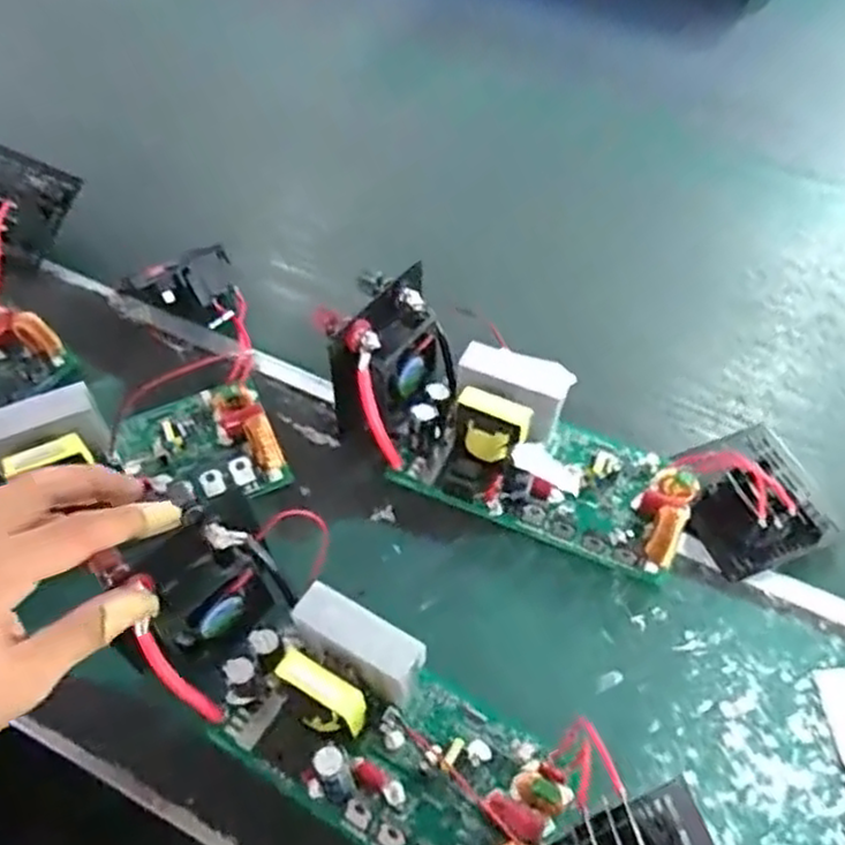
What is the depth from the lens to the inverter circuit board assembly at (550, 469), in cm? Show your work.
Opposite edges: (318, 313), (816, 549)
True size across the view ≈ 33.7 cm
Size in pixels = sqrt((816 - 318)^2 + (549 - 313)^2) = 551 px
Focal length ≈ 780 px
Distance = focal length * true size / size in pixels = 780 * 33.7 / 551 = 47.7 cm
